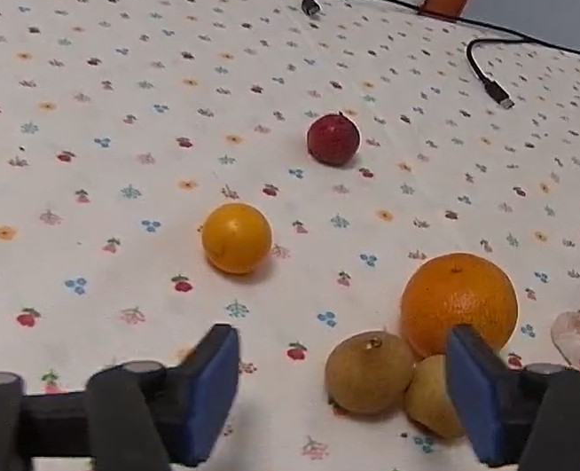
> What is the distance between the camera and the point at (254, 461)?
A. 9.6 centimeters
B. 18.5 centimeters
B.
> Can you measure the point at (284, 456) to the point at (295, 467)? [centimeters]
0.5 centimeters
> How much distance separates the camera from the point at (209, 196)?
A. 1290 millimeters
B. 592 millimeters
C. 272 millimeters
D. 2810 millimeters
C.
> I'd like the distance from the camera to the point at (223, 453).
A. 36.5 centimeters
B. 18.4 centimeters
B.
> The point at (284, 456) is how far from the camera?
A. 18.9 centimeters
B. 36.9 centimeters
A.
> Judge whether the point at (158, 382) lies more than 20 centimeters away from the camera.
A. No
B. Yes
A.
